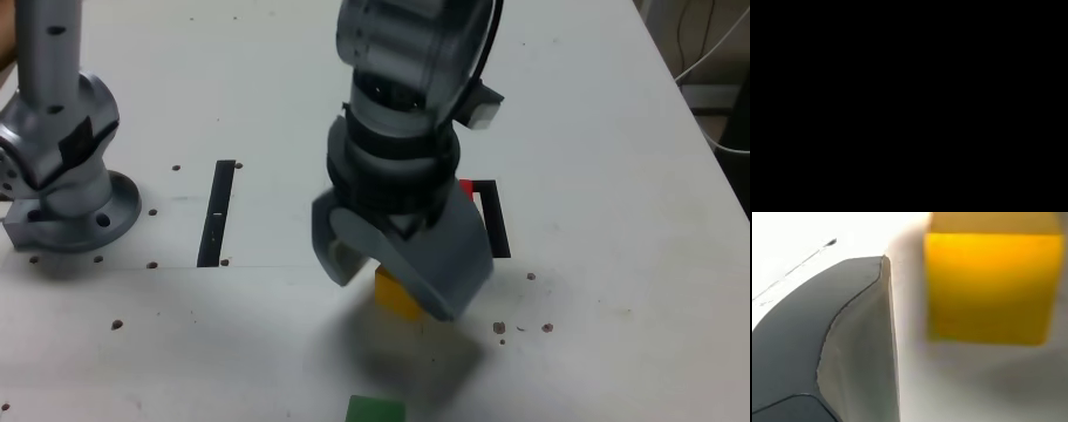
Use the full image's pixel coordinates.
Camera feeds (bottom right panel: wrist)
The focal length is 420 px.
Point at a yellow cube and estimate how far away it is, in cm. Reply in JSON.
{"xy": [994, 269], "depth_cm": 12.7}
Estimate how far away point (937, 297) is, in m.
0.14
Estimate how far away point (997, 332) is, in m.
0.14
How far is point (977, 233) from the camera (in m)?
0.12
